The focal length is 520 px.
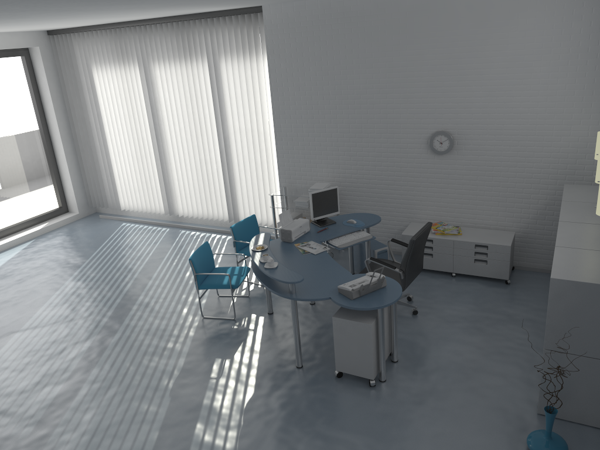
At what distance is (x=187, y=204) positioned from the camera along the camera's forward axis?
838 cm

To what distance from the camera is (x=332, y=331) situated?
17.2 feet

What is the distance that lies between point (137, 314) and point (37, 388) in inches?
53.6

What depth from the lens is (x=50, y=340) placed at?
5505mm

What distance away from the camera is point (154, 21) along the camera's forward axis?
7.45 metres

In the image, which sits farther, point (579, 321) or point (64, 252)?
point (64, 252)

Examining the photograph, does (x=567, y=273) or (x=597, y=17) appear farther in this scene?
(x=597, y=17)

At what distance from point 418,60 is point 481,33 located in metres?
0.73

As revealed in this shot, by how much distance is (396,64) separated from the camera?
19.8 ft

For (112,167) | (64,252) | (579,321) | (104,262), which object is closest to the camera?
(579,321)

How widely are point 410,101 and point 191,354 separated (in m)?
3.75

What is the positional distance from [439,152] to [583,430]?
3.36 metres

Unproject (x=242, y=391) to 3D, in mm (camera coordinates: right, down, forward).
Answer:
(-495, 1431, 4461)

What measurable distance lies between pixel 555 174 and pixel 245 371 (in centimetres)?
390

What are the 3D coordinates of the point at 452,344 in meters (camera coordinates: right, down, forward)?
(1.42, 1.12, 4.86)

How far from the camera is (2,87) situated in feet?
27.1

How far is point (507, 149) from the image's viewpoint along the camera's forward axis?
5.81 metres

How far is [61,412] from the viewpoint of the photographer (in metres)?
4.39

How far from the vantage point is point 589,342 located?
3.57 m

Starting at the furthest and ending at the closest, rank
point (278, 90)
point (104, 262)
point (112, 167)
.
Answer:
point (112, 167)
point (104, 262)
point (278, 90)

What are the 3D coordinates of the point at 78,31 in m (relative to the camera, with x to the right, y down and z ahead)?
(-3.49, -3.05, 8.18)

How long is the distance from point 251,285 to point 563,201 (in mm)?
3540

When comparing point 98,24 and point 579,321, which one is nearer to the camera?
point 579,321
